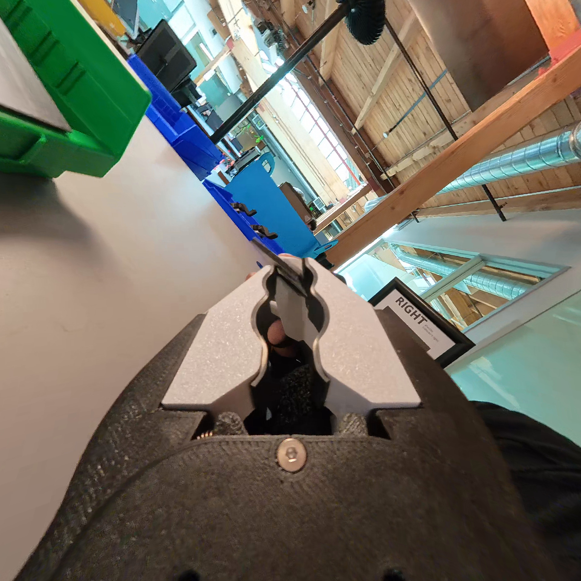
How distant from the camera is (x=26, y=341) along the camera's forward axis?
0.12 meters

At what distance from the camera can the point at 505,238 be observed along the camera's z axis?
2.73 metres

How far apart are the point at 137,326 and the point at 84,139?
0.14m

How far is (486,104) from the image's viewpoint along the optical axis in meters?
2.38

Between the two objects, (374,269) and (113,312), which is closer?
(113,312)

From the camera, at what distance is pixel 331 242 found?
3.341ft

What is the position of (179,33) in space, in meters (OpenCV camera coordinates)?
(-2.256, -5.221, 4.945)

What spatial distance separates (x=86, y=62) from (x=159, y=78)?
210.4 cm

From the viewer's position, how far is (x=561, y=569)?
19.3 cm

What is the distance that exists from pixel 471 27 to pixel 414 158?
104.67 inches

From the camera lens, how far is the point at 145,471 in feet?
0.16

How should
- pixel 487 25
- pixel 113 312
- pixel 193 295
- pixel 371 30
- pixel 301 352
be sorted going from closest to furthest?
pixel 113 312, pixel 301 352, pixel 193 295, pixel 371 30, pixel 487 25

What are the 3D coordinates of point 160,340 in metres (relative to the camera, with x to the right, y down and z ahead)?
(-0.097, 0.037, 0.183)

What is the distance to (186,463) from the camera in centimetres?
4.9

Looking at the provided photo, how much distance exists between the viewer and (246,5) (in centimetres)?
449.7

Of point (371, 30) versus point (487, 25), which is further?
point (487, 25)
